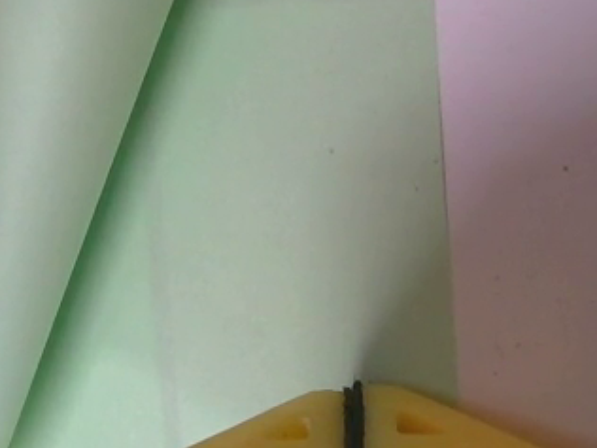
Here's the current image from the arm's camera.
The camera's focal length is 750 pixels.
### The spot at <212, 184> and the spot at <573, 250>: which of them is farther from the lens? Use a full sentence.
Comparing the spot at <573, 250> and the spot at <212, 184>, the more distant object is the spot at <212, 184>.

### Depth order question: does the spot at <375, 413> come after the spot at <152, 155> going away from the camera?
no

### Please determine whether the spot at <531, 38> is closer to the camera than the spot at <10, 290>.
yes

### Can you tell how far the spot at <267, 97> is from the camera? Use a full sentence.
The estimated depth of the spot at <267, 97> from the camera is 96 millimeters.

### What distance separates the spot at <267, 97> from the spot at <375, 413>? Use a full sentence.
Between the spot at <267, 97> and the spot at <375, 413>, the distance is 41 millimeters.

